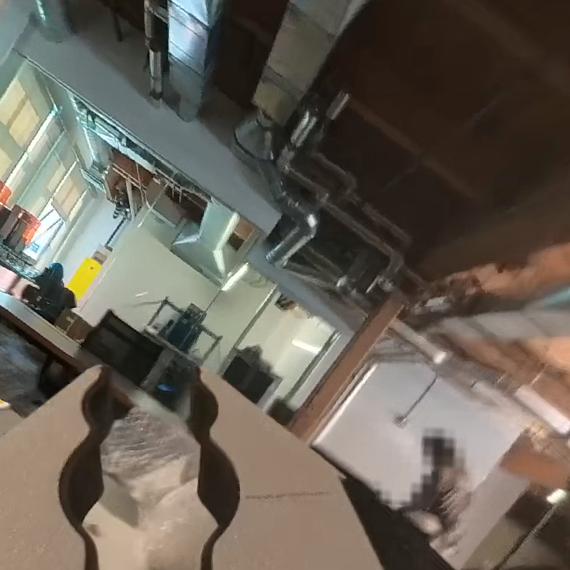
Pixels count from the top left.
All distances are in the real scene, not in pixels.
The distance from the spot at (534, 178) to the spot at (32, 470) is 4791 millimetres.
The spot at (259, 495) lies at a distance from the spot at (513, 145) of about 4628 millimetres.
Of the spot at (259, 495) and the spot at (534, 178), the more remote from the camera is the spot at (534, 178).
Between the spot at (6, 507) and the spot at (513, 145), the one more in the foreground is the spot at (6, 507).
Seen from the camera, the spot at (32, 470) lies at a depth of 84 millimetres.
